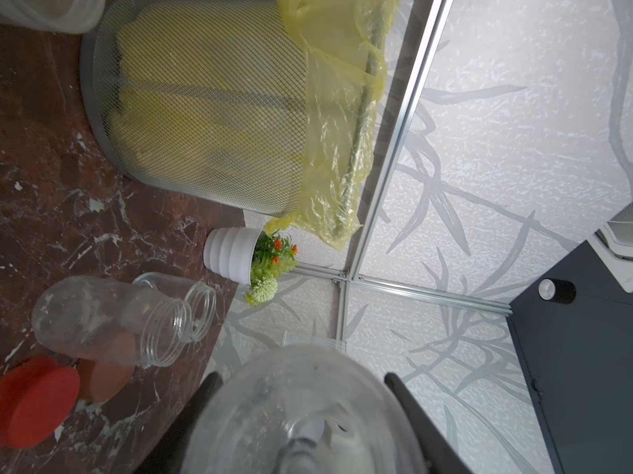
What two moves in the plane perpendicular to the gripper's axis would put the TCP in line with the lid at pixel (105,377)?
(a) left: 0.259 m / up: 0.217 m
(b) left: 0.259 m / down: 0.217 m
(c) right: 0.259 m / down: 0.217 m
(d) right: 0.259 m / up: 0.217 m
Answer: b
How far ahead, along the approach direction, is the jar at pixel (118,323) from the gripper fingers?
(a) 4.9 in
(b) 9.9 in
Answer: a
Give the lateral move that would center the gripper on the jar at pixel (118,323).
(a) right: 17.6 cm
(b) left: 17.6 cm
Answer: b
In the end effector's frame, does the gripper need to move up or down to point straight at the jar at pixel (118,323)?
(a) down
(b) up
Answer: a
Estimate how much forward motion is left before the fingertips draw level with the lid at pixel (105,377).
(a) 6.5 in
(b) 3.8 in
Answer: a
